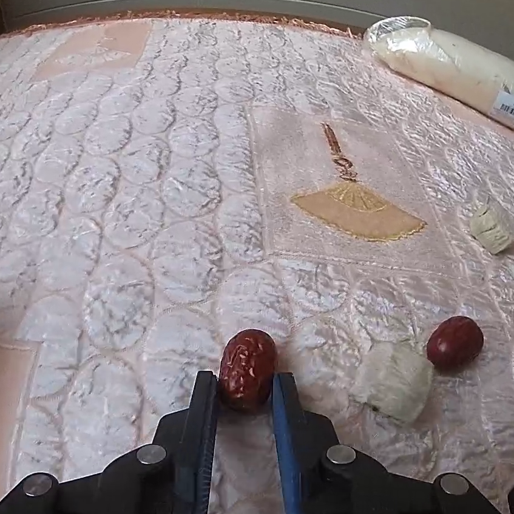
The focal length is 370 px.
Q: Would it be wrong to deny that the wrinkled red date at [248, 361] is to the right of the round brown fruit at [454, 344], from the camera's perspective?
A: no
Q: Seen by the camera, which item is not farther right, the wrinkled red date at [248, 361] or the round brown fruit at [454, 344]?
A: the wrinkled red date
